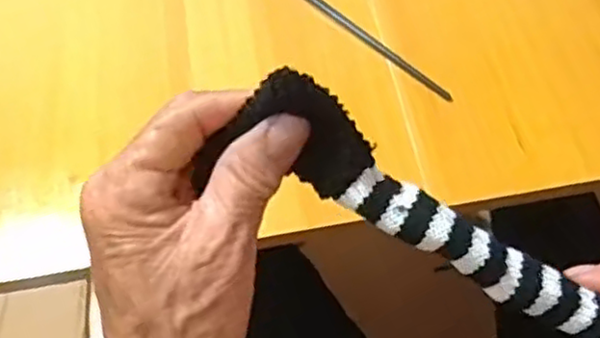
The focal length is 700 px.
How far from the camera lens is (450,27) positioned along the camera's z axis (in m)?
0.480

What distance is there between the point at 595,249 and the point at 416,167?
410mm

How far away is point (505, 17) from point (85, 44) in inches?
11.68

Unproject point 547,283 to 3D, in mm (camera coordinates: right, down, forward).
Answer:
(91, 42, 253)

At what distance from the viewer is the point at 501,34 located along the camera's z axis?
0.472 metres

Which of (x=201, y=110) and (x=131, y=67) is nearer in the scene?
(x=201, y=110)

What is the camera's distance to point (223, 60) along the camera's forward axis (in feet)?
1.560

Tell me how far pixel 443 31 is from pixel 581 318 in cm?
27.1

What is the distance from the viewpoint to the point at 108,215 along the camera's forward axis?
0.782 feet

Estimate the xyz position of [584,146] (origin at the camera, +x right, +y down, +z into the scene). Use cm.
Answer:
(17.3, -1.3, 41.9)

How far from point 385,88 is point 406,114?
0.025m

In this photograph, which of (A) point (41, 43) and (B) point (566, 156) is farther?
(A) point (41, 43)

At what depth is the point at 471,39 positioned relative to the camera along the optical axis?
18.61 inches

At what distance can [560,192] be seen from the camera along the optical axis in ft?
1.349

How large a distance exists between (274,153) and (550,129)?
0.244 m

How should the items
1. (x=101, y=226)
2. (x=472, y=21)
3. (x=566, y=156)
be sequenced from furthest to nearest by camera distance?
(x=472, y=21) > (x=566, y=156) > (x=101, y=226)

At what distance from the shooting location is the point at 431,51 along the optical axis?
470mm

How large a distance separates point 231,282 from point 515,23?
1.060ft

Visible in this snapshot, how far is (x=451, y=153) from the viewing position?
1.393ft

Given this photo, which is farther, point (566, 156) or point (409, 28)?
point (409, 28)

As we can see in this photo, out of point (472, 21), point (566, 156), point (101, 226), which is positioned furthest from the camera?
point (472, 21)

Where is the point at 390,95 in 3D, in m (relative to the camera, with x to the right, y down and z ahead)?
(0.059, -0.048, 0.450)

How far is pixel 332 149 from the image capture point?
247mm
